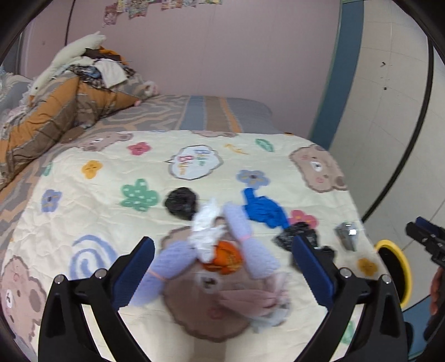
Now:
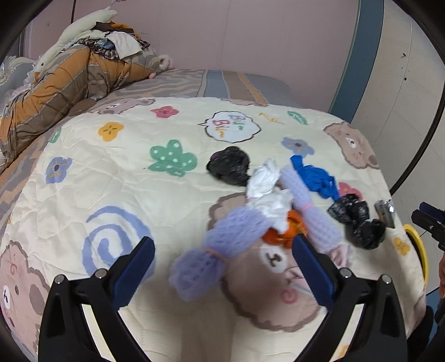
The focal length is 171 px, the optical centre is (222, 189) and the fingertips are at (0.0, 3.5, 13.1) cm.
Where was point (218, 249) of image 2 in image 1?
[156, 272]
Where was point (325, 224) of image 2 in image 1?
[262, 254]
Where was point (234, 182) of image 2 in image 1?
[184, 217]
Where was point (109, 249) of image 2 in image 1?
[88, 266]
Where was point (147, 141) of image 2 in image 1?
[120, 180]
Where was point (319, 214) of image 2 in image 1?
[254, 245]
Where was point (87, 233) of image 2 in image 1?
[73, 254]
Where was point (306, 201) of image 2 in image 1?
[245, 233]
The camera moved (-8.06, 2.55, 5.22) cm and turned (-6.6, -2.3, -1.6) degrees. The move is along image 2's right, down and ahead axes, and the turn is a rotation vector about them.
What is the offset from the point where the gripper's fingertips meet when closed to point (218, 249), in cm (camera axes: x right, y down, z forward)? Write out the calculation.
Same point in image 1: (156, 272)
Lens distortion: too large to triangulate
Depth ~ 16.9 cm
Right of the camera ~ -0.5 cm
Down from the camera ~ 6.3 cm
From the fingertips = (right, down, depth) - fingertips = (-0.5, 6.3, 16.9) - (0.0, 3.5, 13.1) = (-0.5, 2.8, 3.8) cm
Between the fingers? no
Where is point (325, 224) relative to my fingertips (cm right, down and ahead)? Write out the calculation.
Same point in image 1: (262, 254)
Lens distortion: too large to triangulate
Depth ~ 20.4 cm
Right of the camera ~ 14.3 cm
Down from the camera ~ 4.9 cm
From the fingertips = (right, down, depth) - fingertips = (14.3, 4.9, 20.4) - (0.0, 3.5, 13.1) = (14.3, 1.4, 7.3) cm
Between the fingers? no
